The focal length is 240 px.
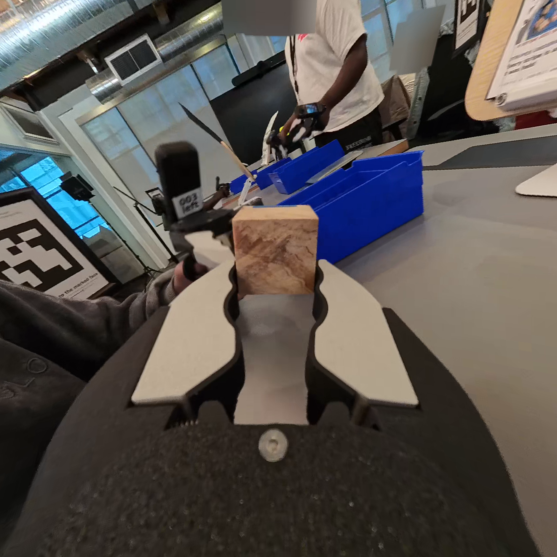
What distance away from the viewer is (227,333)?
80mm

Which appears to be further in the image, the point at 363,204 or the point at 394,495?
the point at 363,204

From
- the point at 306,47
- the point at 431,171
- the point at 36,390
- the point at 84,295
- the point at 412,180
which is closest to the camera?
the point at 36,390

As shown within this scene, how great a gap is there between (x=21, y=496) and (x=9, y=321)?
0.648ft

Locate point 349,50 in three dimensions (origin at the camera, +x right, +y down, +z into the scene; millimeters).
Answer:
(273, -879, 930)

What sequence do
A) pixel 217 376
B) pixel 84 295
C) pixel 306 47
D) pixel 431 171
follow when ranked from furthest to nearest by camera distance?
pixel 306 47 > pixel 84 295 > pixel 431 171 > pixel 217 376

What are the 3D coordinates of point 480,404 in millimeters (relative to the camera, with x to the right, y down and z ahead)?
(142, 89, 169)

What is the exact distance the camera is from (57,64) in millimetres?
3213

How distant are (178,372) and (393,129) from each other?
79.88 inches

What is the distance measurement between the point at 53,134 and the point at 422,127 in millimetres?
5206

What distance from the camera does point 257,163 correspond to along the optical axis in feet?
12.52

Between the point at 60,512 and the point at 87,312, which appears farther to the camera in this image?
the point at 87,312

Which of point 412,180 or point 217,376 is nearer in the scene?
point 217,376

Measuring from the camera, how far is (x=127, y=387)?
0.06m

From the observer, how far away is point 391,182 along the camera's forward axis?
0.38m

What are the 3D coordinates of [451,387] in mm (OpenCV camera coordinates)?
(47, 29, 65)

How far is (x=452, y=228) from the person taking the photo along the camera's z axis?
0.35 metres

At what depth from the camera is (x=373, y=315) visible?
0.09 metres

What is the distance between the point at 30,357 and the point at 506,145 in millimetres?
882

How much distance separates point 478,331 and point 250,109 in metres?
4.18

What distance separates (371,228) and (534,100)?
0.712ft

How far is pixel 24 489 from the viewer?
0.705 feet

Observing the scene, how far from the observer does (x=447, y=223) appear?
0.37 meters
